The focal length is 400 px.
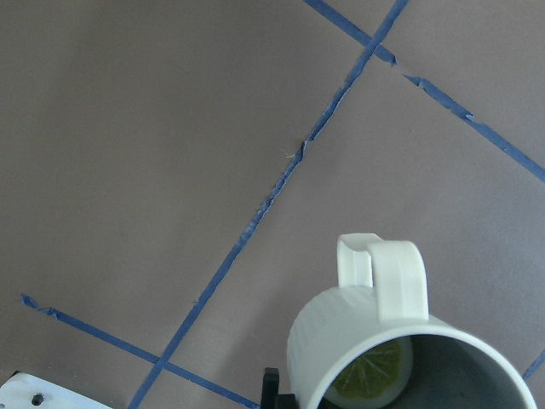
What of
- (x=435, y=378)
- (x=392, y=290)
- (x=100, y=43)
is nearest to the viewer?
(x=392, y=290)

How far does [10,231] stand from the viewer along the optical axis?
384 millimetres

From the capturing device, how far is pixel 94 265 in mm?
401

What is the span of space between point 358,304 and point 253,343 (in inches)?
10.98

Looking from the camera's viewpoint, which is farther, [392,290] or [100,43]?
[100,43]

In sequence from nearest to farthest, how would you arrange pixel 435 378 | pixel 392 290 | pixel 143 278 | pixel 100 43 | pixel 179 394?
pixel 392 290
pixel 435 378
pixel 100 43
pixel 143 278
pixel 179 394

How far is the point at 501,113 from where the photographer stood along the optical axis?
0.395m

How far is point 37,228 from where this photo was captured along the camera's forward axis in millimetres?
386

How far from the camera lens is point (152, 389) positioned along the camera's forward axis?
44.7 cm

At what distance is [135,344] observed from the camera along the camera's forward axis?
43.0 cm

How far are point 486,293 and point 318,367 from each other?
0.365 metres

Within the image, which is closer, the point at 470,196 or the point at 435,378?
the point at 435,378

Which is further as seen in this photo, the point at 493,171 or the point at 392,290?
the point at 493,171

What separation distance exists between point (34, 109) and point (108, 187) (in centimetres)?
9.3

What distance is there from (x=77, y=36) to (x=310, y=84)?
0.209 metres

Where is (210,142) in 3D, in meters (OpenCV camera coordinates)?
(-0.059, -0.061, 0.378)

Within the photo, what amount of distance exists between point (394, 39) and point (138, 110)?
0.806 ft

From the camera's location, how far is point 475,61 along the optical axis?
37.8 cm

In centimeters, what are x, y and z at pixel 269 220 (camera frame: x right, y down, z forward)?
(-0.3, 1.4, 40.4)

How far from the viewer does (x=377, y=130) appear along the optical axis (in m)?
0.389

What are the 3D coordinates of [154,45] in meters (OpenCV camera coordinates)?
(-0.105, -0.143, 0.350)

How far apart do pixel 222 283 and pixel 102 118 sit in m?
0.200

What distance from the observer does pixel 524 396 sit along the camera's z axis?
0.603ft
